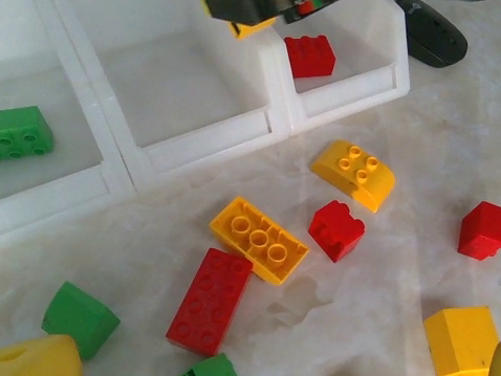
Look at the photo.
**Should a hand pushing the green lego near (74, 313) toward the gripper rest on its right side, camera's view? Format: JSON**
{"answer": "no"}

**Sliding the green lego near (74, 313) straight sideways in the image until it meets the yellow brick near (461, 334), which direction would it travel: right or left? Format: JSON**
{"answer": "right"}

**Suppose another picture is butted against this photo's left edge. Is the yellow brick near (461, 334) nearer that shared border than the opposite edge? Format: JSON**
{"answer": "no"}

